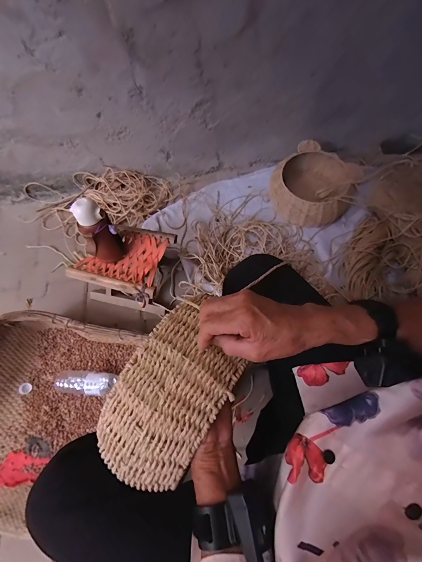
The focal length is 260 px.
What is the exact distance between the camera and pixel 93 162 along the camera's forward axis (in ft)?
3.53

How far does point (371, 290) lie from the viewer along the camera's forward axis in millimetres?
833

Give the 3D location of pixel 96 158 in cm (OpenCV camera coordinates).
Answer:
(-46.2, -49.3, 106.4)

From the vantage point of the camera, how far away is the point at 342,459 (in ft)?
0.88

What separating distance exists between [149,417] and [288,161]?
1.16 m

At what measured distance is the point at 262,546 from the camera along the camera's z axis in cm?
25.1

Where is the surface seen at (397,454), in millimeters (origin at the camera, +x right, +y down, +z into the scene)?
(170, 158, 241)

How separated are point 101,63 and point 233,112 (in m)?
0.46

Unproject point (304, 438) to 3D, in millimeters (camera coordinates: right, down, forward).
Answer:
(96, 162, 272)

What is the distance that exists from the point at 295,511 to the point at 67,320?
0.78 meters

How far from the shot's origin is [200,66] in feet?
2.75

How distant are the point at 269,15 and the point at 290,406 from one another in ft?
3.20

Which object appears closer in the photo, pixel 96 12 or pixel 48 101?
pixel 96 12

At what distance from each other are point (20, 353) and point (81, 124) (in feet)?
2.62

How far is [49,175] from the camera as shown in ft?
3.63

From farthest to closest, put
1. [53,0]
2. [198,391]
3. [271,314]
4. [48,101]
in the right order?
1. [48,101]
2. [53,0]
3. [198,391]
4. [271,314]

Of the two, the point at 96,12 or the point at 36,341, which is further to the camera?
the point at 36,341

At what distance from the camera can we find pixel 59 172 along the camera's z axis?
3.616 ft

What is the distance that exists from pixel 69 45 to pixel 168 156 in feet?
1.51

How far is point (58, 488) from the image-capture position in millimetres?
344

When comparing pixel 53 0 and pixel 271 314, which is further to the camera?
pixel 53 0

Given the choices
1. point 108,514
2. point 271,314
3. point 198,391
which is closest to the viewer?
point 271,314

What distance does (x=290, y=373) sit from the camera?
404 millimetres
